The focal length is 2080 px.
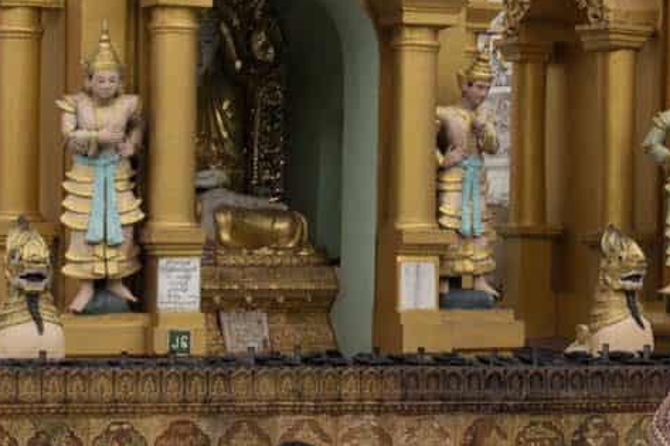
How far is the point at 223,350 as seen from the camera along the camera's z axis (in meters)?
12.9

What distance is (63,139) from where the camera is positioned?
12.0 metres

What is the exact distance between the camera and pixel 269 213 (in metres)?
13.2

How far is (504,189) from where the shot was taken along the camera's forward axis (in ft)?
66.1

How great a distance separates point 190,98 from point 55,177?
1040 mm

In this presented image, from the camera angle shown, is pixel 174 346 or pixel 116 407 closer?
pixel 116 407

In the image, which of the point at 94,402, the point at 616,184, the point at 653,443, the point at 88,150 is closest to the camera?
the point at 653,443

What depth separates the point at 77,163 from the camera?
1168 centimetres

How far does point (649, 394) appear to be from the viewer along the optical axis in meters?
10.4

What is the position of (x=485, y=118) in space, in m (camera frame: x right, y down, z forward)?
(0.95, -0.66, 13.19)

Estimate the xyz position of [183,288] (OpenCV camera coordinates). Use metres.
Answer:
(-0.86, 0.37, 11.84)

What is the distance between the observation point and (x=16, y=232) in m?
11.2

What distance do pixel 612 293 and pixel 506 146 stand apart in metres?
8.27

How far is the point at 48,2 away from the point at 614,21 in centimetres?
434

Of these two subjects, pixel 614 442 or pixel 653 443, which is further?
pixel 614 442

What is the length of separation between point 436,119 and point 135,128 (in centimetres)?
207

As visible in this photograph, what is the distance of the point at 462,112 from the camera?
13.0 m

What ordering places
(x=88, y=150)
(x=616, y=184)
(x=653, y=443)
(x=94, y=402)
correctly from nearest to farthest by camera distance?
1. (x=653, y=443)
2. (x=94, y=402)
3. (x=88, y=150)
4. (x=616, y=184)

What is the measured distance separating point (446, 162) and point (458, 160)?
0.25 ft

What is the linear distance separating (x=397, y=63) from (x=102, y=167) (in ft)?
6.52

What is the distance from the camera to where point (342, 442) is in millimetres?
9869

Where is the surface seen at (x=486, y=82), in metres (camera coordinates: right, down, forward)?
(0.96, -0.89, 13.18)

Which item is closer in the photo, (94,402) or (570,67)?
(94,402)
